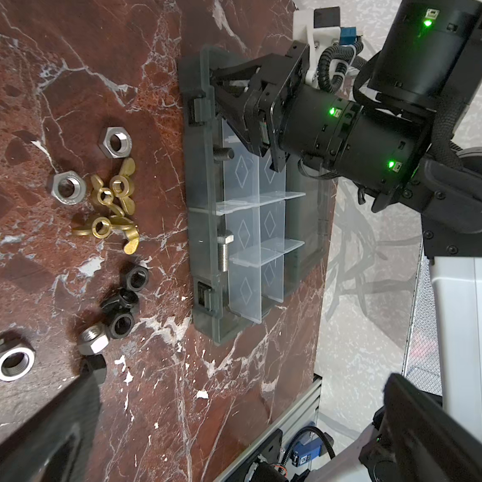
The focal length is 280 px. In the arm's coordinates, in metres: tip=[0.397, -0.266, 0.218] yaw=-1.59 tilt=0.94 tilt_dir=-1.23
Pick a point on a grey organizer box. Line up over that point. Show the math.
Grey organizer box: pixel (238, 196)
Where the gripper would land: (31, 270)
Error right in the picture: about 0.223 m
Error up in the picture: about 0.041 m
Picture right, in the arm's axes = (cos(yaw), sin(yaw)) = (cos(-1.59), sin(-1.59)) = (-0.019, -1.000)
Picture up, in the arm's axes = (-sin(yaw), cos(yaw)) = (1.000, -0.019)
Move = error right * picture right + error up * picture up = 0.223 * (-0.019, -1.000) + 0.041 * (1.000, -0.019) = (0.037, -0.224) m
Target = tip + move = (0.397, -0.266) + (0.037, -0.224) = (0.434, -0.490) m
Distance to move = sqrt(0.037^2 + (-0.224)^2) = 0.227 m
Lined up already (within 0.02 m)? 0.227 >= 0.02, so no
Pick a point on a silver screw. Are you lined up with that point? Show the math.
Silver screw: pixel (227, 238)
Where the gripper would land: (31, 270)
Error right in the picture: about 0.184 m
Error up in the picture: about -0.002 m
Picture right, in the arm's axes = (cos(yaw), sin(yaw)) = (cos(-1.59), sin(-1.59)) = (-0.019, -1.000)
Picture up, in the arm's axes = (-sin(yaw), cos(yaw)) = (1.000, -0.019)
Move = error right * picture right + error up * picture up = 0.184 * (-0.019, -1.000) + (-0.002) * (1.000, -0.019) = (-0.005, -0.184) m
Target = tip + move = (0.397, -0.266) + (-0.005, -0.184) = (0.392, -0.450) m
Distance to move = sqrt((-0.005)^2 + (-0.184)^2) = 0.184 m
Lined up (within 0.02 m)? 0.184 >= 0.02, so no
